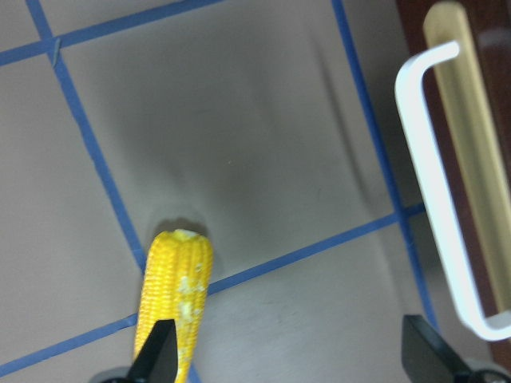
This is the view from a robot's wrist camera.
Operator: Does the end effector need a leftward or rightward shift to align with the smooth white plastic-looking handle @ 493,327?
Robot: Right
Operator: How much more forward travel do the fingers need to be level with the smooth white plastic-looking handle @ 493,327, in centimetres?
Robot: Approx. 5.4 cm
